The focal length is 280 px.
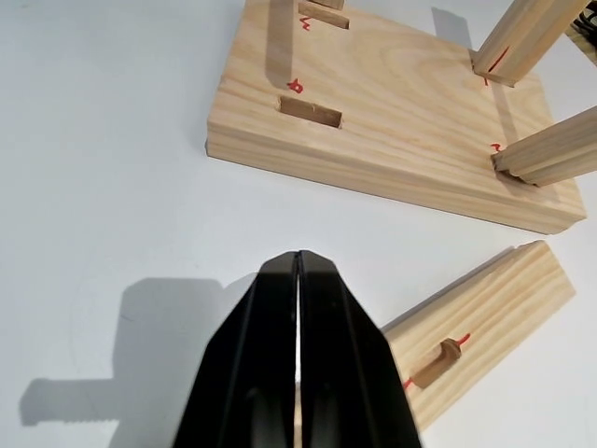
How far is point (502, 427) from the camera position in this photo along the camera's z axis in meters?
0.149

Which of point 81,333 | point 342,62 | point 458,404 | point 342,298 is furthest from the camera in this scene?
point 342,62

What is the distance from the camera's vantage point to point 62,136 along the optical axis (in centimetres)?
14.7

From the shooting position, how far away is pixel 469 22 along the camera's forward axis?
0.956ft

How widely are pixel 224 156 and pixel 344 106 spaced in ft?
0.247

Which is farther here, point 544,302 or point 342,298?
point 544,302

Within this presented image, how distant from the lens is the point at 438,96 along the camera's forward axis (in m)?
0.189

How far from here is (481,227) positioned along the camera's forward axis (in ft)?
0.635

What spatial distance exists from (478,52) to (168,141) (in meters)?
0.225

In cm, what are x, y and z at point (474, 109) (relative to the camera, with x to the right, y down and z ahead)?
(12.0, -8.8, 19.3)

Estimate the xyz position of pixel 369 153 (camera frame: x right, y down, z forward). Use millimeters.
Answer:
(40, -48, 157)

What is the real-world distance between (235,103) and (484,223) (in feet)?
0.585

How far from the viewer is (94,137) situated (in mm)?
150

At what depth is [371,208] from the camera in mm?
176

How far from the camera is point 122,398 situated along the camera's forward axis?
115 mm

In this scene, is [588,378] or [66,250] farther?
[588,378]

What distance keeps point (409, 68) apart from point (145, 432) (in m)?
0.249

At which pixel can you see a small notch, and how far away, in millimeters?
(438,358), 140 millimeters
